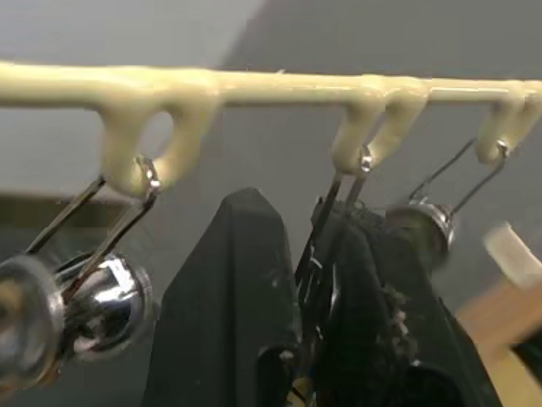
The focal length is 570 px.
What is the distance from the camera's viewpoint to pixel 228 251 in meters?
0.077

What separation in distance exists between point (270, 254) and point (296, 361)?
0.016 metres

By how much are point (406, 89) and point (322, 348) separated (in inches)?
1.96

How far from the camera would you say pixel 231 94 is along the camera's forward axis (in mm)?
86

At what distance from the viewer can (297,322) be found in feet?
0.225

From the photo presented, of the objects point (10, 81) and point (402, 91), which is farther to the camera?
point (402, 91)

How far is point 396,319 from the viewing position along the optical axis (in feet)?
0.230

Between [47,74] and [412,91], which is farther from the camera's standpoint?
[412,91]

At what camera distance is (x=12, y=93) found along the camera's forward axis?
0.074m

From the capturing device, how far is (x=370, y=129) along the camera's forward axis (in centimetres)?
10.5

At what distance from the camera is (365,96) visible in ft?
0.320

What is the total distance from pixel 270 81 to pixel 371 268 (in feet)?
0.110

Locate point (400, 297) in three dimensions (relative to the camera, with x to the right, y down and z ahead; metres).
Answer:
(0.016, 0.012, 0.073)

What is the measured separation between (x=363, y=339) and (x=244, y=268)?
1.7 centimetres

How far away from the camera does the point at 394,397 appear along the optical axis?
0.218 feet

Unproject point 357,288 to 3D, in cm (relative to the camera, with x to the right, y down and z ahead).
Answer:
(1.1, 1.1, 7.7)

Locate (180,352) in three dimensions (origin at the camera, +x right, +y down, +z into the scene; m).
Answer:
(-0.011, 0.017, 0.067)

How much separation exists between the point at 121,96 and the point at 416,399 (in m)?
0.054

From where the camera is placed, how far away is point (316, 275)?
0.280 feet
